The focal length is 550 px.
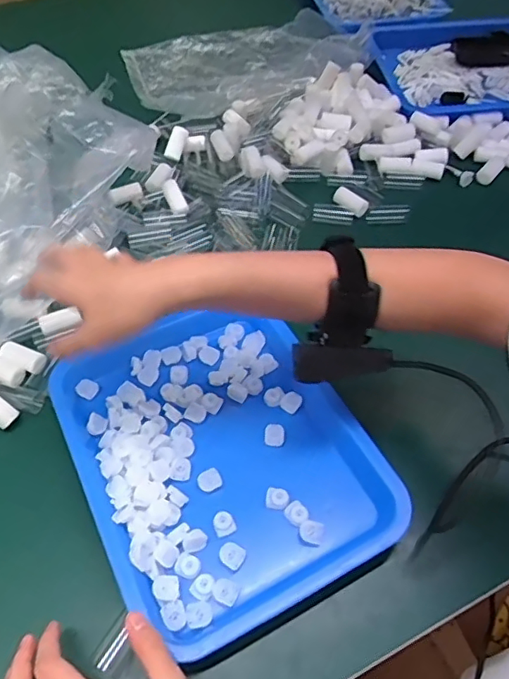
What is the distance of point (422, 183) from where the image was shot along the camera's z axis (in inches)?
28.48

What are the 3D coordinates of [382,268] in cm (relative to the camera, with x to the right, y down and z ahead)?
(8.9, -4.9, 38.2)

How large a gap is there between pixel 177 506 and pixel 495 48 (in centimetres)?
92.4

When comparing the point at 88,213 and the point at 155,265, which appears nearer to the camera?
the point at 155,265

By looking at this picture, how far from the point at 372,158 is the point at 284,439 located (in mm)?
439

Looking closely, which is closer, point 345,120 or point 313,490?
point 313,490

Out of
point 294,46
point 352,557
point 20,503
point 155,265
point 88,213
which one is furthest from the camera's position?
point 294,46

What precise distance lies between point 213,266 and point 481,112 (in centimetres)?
63.3

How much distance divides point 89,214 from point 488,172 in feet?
1.67

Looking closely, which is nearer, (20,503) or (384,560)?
(384,560)

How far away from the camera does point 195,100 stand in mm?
837

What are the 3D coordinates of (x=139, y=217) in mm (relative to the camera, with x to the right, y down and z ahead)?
(-131, -139, 630)

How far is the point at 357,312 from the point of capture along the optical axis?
376 millimetres

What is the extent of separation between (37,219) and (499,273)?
456 millimetres

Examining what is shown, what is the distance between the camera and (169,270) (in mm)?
362

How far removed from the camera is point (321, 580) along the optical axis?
0.41m

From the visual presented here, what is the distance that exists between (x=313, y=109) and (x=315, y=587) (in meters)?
0.64

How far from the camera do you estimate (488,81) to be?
0.90 metres

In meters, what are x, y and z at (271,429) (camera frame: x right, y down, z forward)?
(0.015, 0.080, 0.488)

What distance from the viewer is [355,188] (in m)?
0.71

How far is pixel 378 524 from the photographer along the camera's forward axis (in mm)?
431

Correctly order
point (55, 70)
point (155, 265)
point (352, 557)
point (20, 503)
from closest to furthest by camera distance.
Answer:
1. point (155, 265)
2. point (352, 557)
3. point (20, 503)
4. point (55, 70)

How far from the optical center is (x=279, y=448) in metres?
0.48
